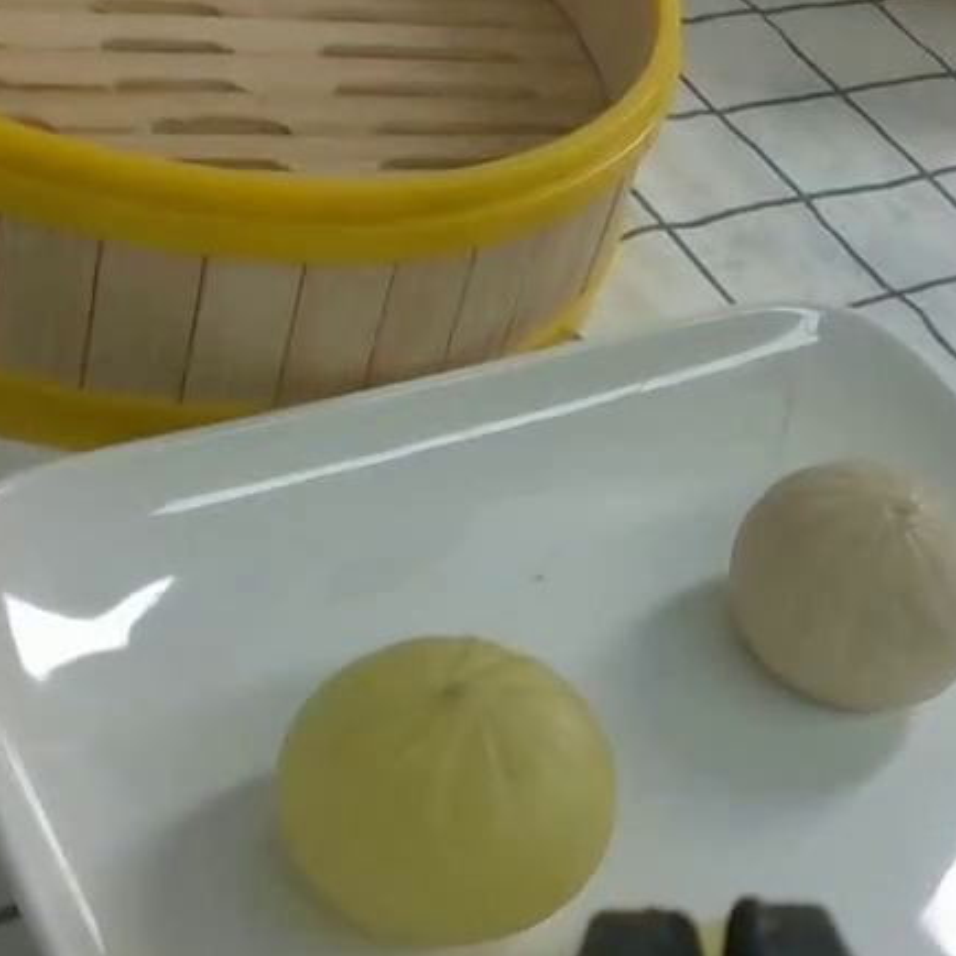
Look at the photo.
If the beige-grey bun at (862, 582) and the yellow-green bun at (448, 785) swapped places, would the beige-grey bun at (862, 582) end up farther left in the picture?
Answer: yes
In a mirror-image copy of this picture, where would the beige-grey bun at (862, 582) be relative to the yellow-green bun at (448, 785): right or left?
Answer: left
Turn the image a quarter turn counterclockwise. Which of the yellow-green bun at (448, 785) or the beige-grey bun at (862, 582) would then be further right?
Answer: the yellow-green bun
